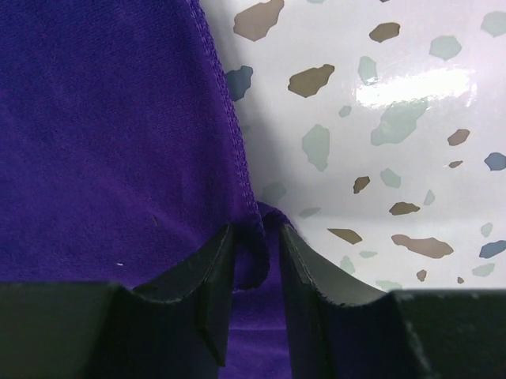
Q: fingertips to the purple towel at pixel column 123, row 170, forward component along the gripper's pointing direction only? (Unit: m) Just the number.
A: 0.025
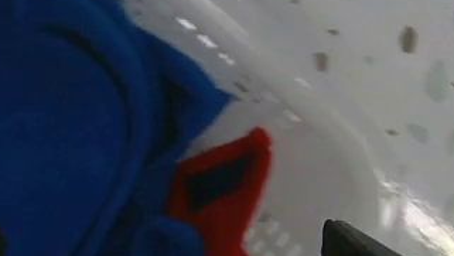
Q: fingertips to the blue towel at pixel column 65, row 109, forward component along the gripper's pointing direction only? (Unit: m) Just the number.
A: 0.084
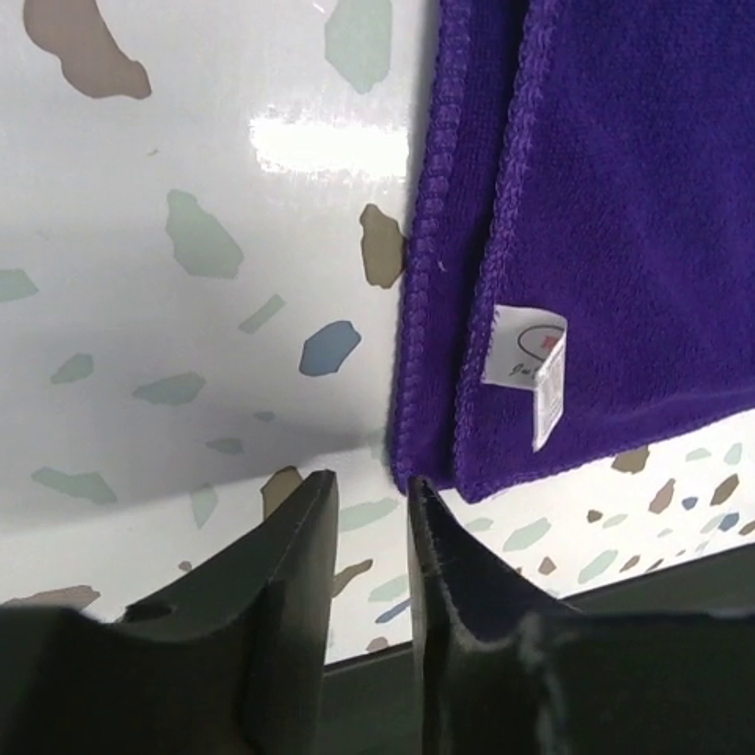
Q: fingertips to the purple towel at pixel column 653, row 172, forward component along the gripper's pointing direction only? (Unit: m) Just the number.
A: 0.050
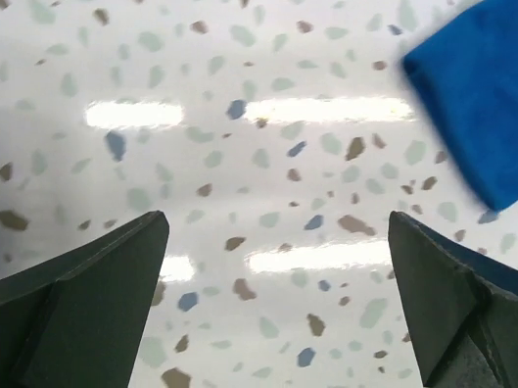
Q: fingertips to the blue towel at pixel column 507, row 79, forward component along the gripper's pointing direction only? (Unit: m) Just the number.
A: 0.175
